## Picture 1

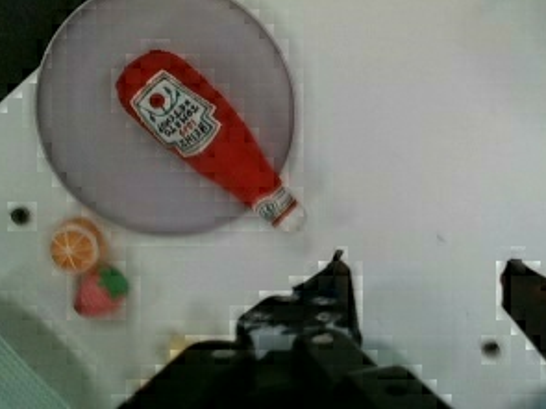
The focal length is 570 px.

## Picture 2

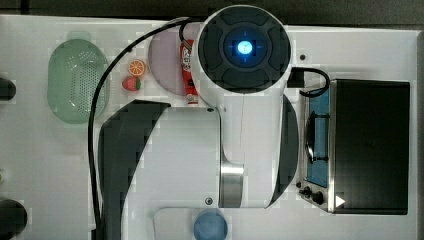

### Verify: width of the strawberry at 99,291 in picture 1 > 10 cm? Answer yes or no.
no

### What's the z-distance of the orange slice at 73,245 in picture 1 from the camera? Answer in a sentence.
Relative to the camera, the orange slice at 73,245 in picture 1 sits at a depth of 53.1 cm.

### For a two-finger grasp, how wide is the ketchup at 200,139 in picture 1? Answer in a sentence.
The ketchup at 200,139 in picture 1 is approximately 6.1 cm in width.

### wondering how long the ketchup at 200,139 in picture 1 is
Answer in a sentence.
At its longest, the ketchup at 200,139 in picture 1 measures roughly 20.8 cm.

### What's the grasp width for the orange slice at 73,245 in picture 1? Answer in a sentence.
For the orange slice at 73,245 in picture 1, the width is 4.7 cm.

